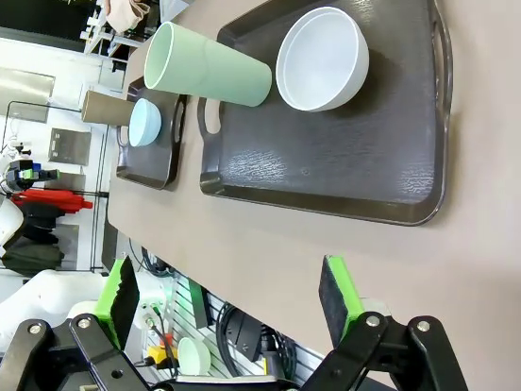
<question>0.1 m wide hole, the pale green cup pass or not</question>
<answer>yes</answer>
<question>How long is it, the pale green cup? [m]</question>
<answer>0.174 m</answer>
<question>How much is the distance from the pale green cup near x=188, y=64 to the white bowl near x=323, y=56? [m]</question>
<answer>0.158 m</answer>
